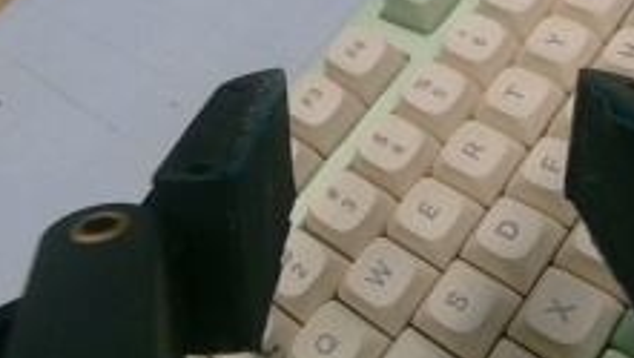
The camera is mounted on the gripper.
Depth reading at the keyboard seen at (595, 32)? 15.4 cm
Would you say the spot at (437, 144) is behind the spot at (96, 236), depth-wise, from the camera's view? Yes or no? yes
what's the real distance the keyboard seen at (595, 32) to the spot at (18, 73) 27.0 cm
